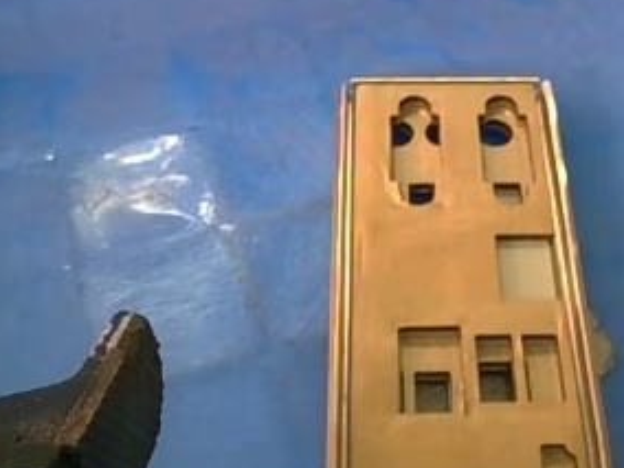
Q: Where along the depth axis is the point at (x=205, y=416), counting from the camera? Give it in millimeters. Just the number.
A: 189
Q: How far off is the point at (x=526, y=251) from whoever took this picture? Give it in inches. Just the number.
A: 7.5
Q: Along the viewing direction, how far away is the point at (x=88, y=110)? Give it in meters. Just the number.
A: 0.252
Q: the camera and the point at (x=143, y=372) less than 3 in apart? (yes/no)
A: no
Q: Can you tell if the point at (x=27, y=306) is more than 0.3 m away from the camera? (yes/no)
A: no
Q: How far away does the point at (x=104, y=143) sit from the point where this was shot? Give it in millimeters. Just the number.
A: 244
